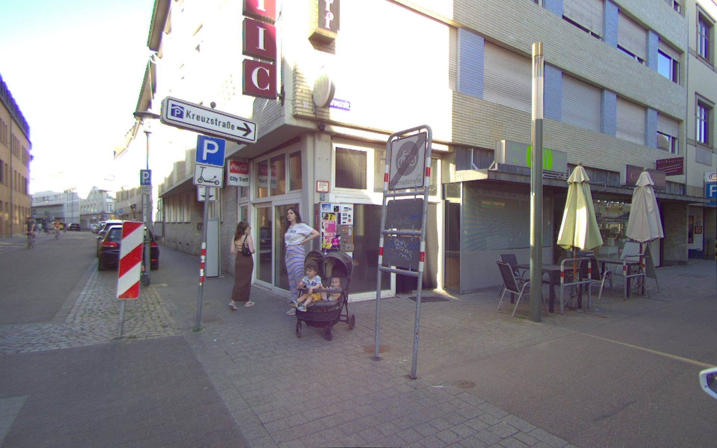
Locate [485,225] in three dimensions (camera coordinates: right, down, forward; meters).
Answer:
(2.95, -0.03, 8.71)

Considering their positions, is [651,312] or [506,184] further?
[506,184]

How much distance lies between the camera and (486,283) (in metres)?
8.82

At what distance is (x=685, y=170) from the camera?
644 inches

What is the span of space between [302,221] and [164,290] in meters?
4.38

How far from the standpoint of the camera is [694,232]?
1901 centimetres

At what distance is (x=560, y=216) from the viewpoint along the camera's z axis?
6.95 meters

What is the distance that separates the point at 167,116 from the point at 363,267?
3.46 meters

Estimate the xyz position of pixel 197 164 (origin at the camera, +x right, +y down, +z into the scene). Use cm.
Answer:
(-244, -89, 548)

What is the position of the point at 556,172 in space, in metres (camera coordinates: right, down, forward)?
(5.09, -1.36, 9.60)

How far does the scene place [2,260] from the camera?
1344cm

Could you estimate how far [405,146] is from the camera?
4.13 meters

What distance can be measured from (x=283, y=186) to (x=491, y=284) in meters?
5.33

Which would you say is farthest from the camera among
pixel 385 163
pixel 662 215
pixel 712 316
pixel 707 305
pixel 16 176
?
pixel 16 176

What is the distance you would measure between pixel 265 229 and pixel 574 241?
6.52 metres

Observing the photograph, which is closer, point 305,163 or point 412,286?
point 305,163

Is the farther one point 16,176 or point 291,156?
point 16,176

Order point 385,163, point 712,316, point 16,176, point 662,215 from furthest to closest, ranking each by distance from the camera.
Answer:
point 16,176, point 662,215, point 712,316, point 385,163

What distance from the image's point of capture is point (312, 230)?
6111 mm

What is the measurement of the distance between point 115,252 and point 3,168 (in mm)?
47116

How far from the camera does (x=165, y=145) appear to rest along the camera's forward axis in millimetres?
20337

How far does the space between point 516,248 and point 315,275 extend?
20.4 feet

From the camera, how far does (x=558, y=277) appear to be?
6.27 meters
